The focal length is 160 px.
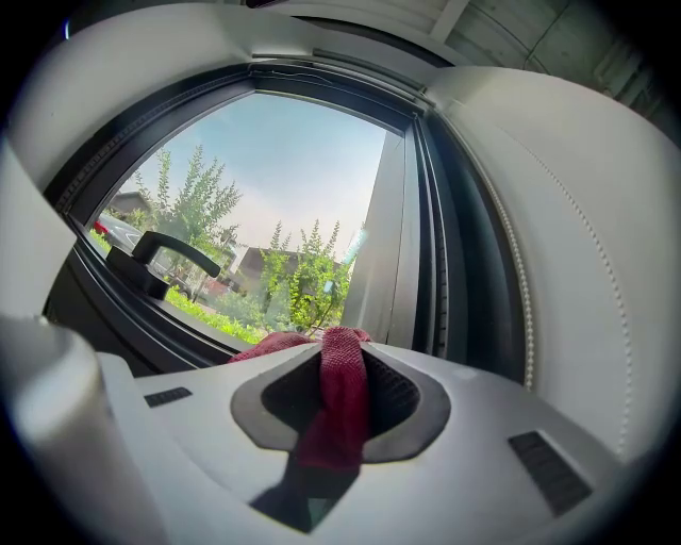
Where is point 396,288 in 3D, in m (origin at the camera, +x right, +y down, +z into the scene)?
(0.072, 0.029, 0.214)

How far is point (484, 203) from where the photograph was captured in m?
0.161

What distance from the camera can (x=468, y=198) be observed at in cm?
18.2

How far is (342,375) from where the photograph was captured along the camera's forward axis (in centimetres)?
7.7

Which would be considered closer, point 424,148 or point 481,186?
point 481,186

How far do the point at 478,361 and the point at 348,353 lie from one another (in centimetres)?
12.2

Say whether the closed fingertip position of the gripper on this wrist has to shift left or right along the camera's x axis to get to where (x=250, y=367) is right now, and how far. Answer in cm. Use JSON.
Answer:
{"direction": "left", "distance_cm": 3.8}

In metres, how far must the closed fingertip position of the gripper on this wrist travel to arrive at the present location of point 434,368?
0.066

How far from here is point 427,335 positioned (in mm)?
138

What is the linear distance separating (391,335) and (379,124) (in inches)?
28.00

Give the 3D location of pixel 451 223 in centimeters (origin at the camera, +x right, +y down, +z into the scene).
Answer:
(13.6, -5.7, 17.8)

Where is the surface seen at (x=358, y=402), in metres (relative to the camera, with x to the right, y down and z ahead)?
(0.008, 0.074, 0.073)

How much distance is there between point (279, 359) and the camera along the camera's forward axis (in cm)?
7.6

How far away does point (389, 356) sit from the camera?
0.081m

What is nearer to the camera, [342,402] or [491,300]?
[342,402]

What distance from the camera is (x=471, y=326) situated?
0.124m

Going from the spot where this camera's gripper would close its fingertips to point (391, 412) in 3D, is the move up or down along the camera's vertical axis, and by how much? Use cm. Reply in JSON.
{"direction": "down", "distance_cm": 2.2}

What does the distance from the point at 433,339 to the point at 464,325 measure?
0.033 meters

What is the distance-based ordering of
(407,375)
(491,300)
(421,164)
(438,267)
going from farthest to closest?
(421,164) → (438,267) → (491,300) → (407,375)

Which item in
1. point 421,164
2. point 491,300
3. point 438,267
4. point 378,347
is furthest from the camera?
point 421,164

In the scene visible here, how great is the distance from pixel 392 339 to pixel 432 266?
97 mm

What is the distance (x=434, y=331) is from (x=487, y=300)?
0.061 meters

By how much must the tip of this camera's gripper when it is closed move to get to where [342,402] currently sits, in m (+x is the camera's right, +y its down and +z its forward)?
(0.006, 0.020, -0.034)

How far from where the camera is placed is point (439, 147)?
0.275 meters

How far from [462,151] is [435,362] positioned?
0.366 m

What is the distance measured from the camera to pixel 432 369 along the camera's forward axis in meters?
0.064
